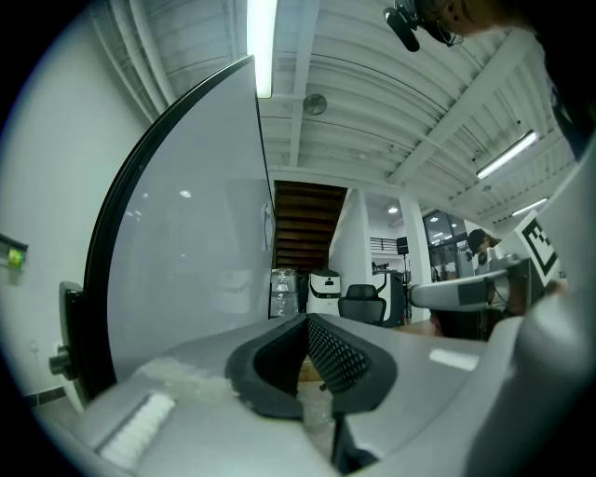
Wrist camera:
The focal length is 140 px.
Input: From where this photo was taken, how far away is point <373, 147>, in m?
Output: around 1.546m
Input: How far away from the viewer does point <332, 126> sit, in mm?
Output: around 1336mm
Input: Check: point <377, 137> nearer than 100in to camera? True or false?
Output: true
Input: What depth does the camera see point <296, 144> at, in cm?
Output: around 145.9cm
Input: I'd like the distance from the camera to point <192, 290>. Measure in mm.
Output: around 192mm
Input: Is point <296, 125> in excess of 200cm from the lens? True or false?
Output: false
